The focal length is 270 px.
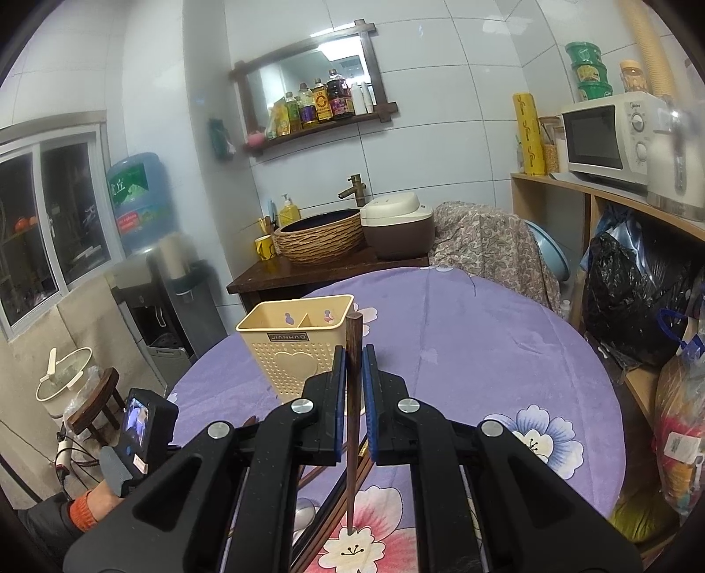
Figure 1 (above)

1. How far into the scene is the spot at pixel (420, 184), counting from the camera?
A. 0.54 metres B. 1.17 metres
B
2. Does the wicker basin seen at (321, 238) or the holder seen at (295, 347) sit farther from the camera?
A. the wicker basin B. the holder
A
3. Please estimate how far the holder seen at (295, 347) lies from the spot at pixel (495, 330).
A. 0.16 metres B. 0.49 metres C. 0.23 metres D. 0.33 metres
D
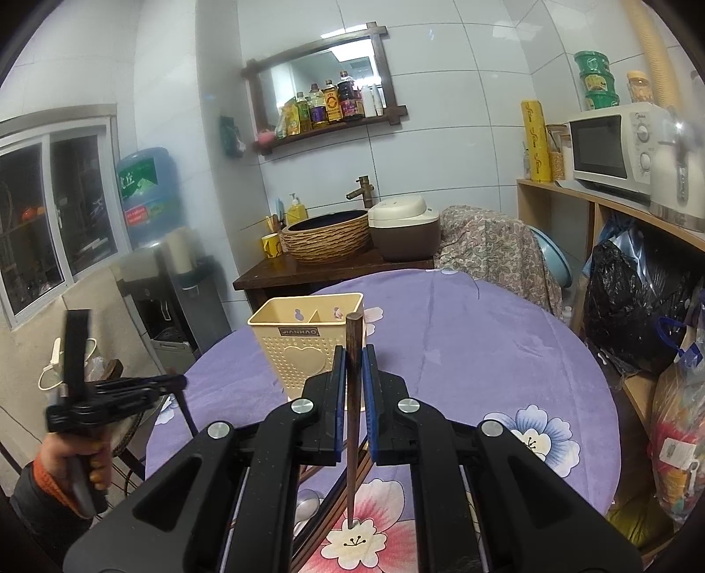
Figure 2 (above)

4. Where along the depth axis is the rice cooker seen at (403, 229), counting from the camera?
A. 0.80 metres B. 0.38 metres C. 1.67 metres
A
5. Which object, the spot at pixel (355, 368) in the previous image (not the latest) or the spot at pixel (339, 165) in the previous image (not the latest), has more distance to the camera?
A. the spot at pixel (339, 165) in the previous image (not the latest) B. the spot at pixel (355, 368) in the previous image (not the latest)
A
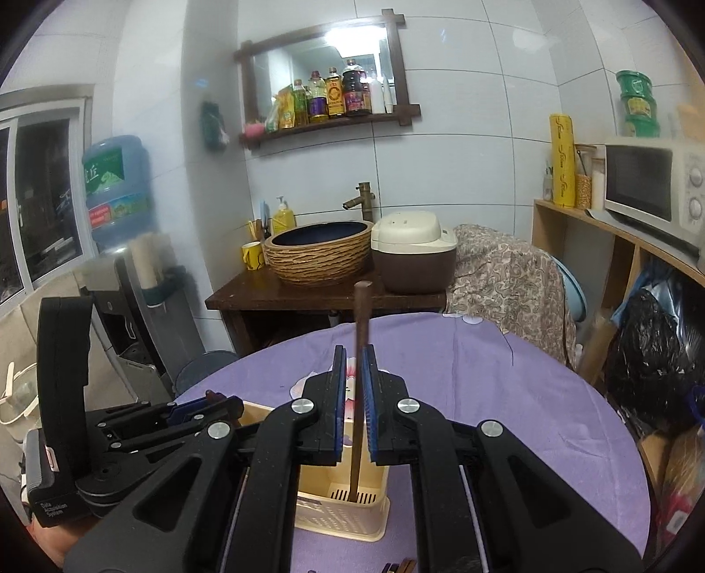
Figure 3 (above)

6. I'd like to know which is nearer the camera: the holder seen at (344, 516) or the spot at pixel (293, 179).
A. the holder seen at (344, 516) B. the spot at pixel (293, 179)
A
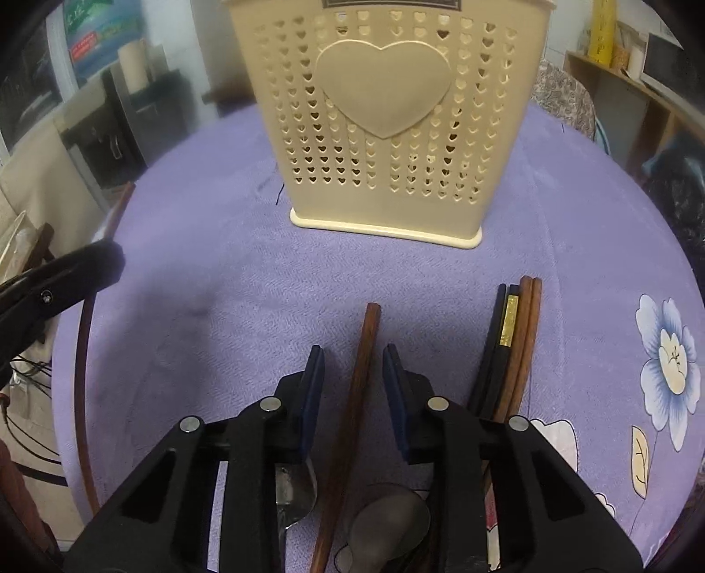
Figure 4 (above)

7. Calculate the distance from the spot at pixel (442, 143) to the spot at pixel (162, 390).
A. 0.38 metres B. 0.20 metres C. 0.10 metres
B
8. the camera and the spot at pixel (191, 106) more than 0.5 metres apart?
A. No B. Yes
B
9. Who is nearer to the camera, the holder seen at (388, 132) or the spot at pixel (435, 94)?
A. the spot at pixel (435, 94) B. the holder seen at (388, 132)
A
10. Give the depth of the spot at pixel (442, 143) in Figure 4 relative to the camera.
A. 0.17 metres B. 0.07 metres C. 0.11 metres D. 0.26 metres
C
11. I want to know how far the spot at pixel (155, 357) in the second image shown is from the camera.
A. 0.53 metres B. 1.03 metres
B
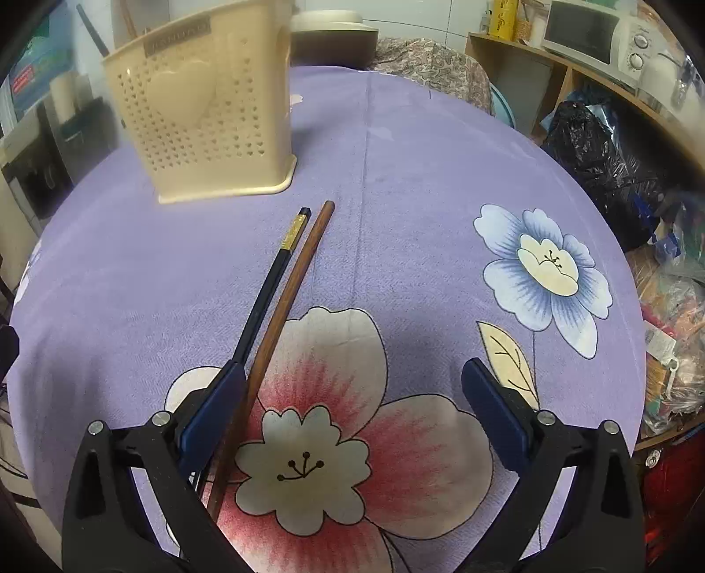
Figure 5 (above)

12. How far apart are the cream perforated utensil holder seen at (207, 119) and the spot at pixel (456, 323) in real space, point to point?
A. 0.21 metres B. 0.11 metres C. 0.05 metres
A
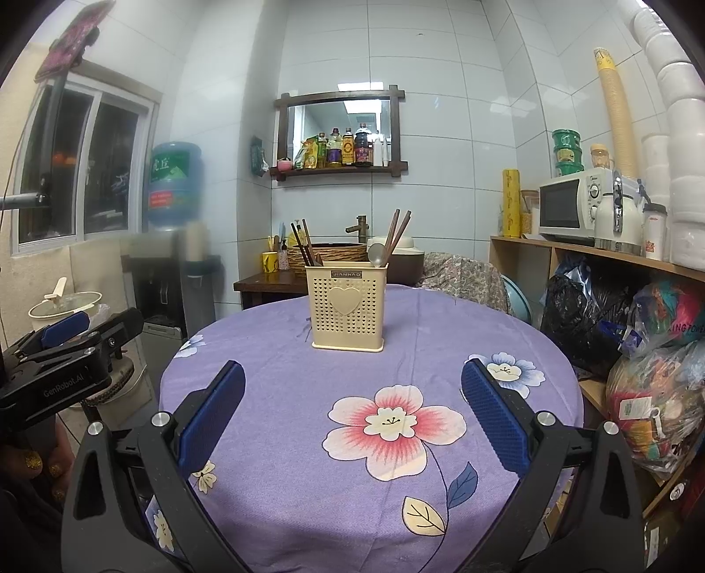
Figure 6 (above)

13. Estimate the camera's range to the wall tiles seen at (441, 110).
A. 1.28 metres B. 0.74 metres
A
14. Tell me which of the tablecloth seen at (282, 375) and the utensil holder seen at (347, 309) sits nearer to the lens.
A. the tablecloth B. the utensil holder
A
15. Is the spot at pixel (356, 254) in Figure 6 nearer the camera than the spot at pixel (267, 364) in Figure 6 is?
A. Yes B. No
B
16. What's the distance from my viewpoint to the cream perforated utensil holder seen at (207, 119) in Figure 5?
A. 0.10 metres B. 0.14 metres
B
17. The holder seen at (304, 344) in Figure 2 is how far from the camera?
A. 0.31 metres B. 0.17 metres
A
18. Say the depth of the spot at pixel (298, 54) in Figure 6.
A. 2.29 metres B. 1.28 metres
B
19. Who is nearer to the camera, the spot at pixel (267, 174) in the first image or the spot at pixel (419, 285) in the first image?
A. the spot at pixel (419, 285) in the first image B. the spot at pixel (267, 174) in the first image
A
